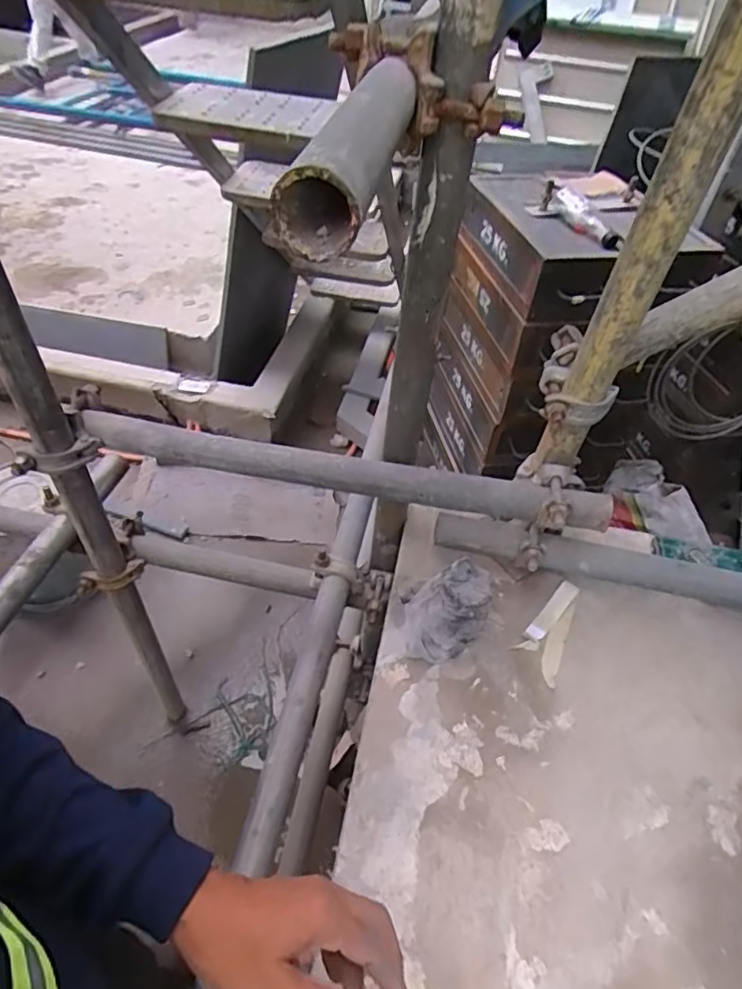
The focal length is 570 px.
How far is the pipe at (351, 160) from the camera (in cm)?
39.0
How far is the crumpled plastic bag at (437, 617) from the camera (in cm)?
74.9
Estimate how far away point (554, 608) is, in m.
0.795
